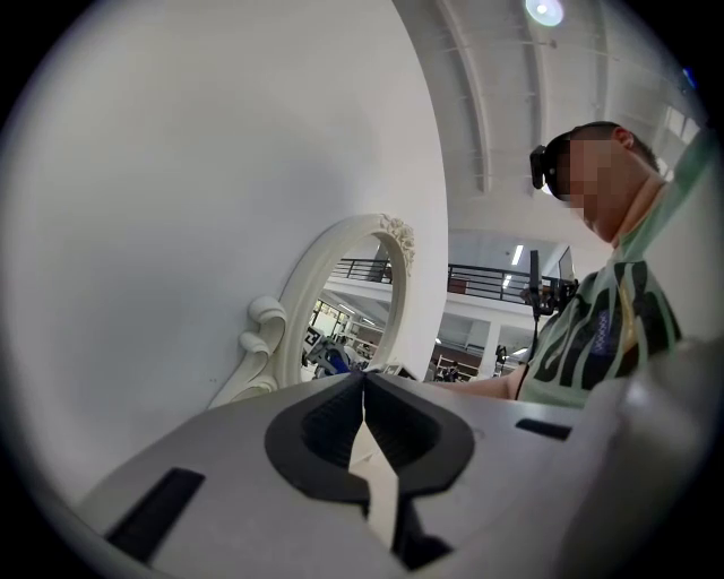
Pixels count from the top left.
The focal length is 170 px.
1. Report the depth value at the spot at pixel <465, 295>. Give it in meters. Leave out the unit.
3.48
2. From where this photo was taken, how far away is the spot at pixel <464, 148>? Give it in meters. Leave out the unit.
3.36
3. In terms of distance from the camera, does the spot at pixel <471, 282> exceed the spot at pixel <266, 318>?
yes
4. Say the depth of the spot at pixel <482, 300>. Give it in meters. Leave out the unit.
3.24
5. What's the camera's distance to the spot at pixel <513, 325>? Give it in meters. Leave out the unit.
2.76
6. how far is the spot at pixel <513, 325> from the spot at pixel <464, 148> in real life
Give it in meters. Leave out the unit.
4.54
